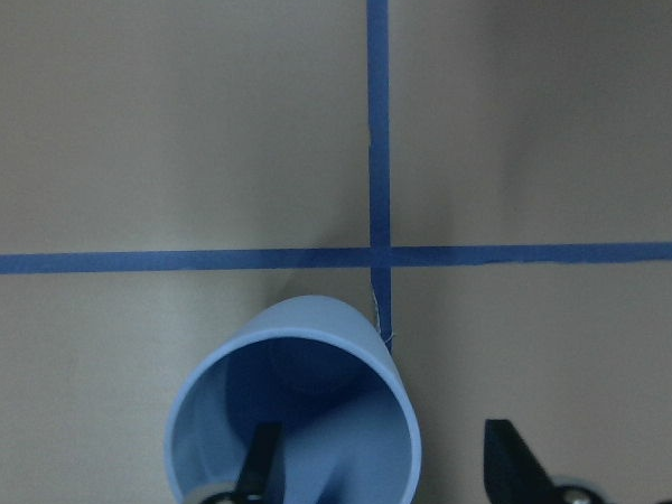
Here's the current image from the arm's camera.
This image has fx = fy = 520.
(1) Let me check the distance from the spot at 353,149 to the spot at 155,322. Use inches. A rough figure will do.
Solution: 6
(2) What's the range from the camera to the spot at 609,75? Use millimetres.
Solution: 259
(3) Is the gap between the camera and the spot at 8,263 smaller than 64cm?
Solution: yes
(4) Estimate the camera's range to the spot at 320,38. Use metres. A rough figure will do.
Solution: 0.27
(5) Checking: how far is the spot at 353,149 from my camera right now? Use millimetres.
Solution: 269
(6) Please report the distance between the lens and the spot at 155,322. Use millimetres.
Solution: 287
